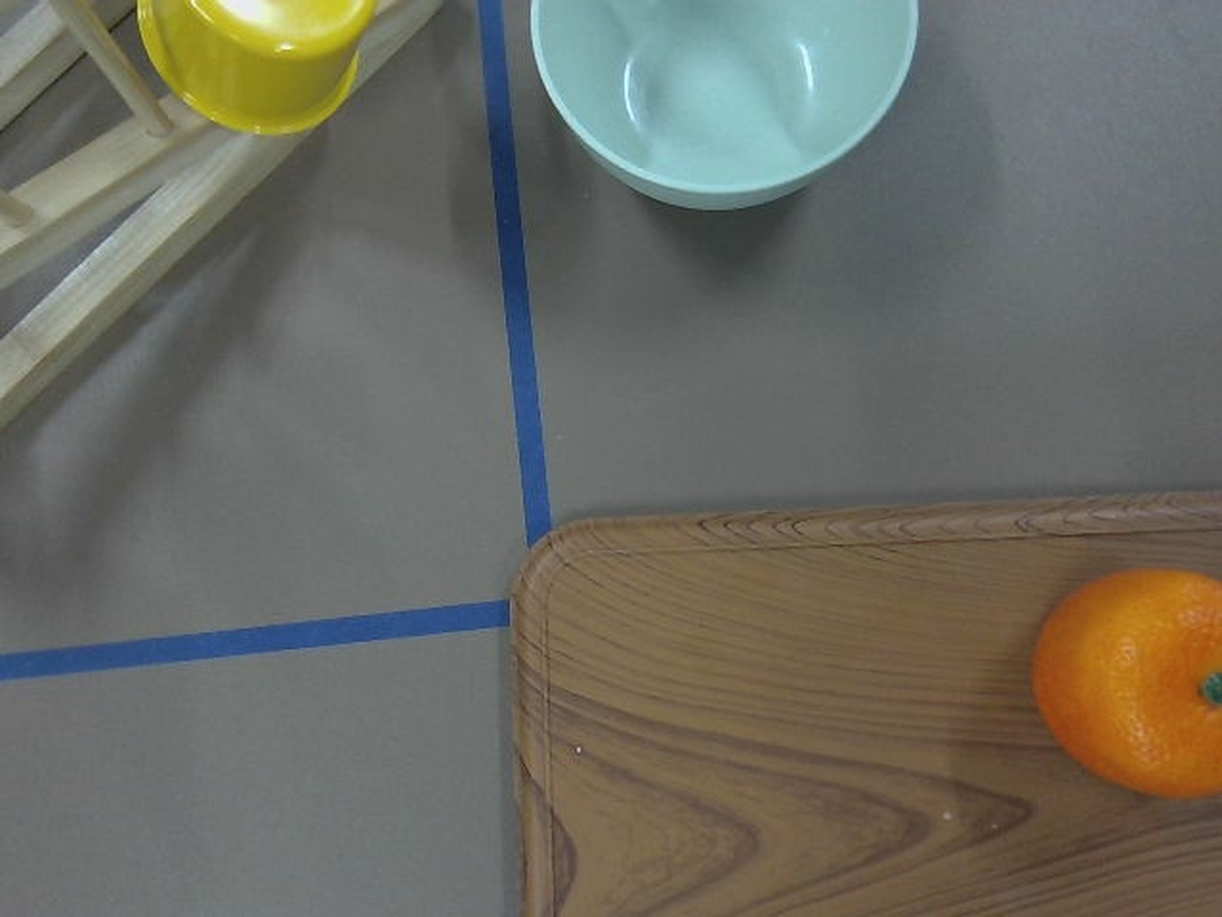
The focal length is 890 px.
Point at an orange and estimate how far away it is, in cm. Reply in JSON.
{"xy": [1127, 667], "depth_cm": 27.8}
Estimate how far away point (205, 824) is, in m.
0.324
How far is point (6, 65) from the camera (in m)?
0.352
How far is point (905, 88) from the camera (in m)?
0.362
